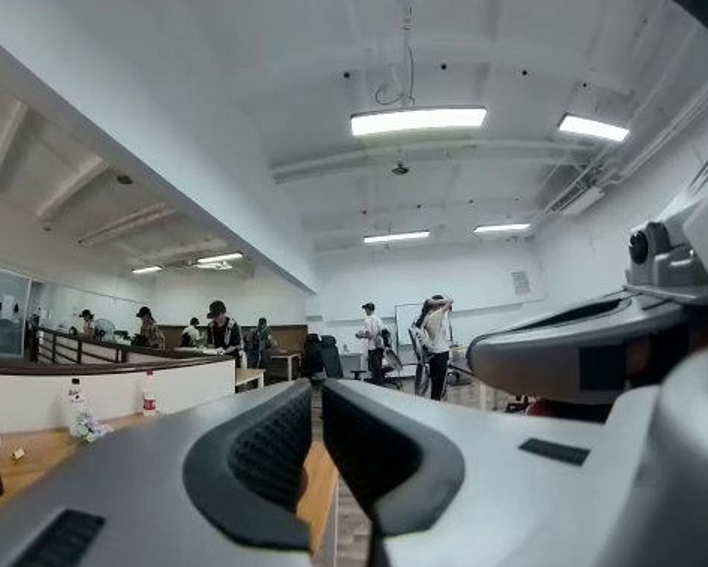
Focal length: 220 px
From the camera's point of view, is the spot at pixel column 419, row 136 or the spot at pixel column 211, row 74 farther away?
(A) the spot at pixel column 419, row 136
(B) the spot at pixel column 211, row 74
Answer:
(A) the spot at pixel column 419, row 136
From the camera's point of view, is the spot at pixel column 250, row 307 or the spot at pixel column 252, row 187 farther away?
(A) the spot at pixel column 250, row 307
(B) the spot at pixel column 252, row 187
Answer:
(A) the spot at pixel column 250, row 307
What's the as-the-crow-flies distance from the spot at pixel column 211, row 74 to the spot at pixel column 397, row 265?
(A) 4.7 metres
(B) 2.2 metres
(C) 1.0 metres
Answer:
(A) 4.7 metres
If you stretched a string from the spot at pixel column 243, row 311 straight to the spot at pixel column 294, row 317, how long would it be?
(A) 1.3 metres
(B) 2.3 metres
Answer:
(A) 1.3 metres
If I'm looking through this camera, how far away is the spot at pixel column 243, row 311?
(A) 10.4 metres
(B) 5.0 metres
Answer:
(B) 5.0 metres
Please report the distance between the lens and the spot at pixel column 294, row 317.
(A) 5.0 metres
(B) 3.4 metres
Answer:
(A) 5.0 metres
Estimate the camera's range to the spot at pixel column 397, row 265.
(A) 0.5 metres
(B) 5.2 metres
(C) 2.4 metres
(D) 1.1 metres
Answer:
(B) 5.2 metres
